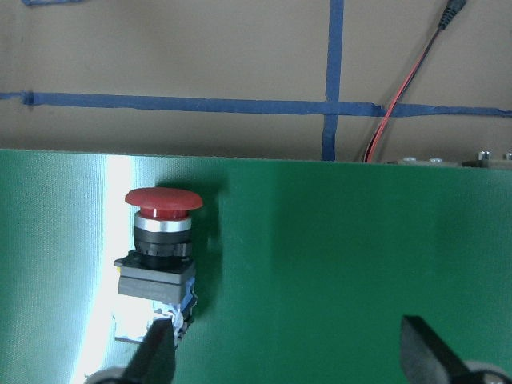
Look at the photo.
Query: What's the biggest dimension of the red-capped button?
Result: 3.9 cm
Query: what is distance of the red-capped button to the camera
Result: 19.3 cm
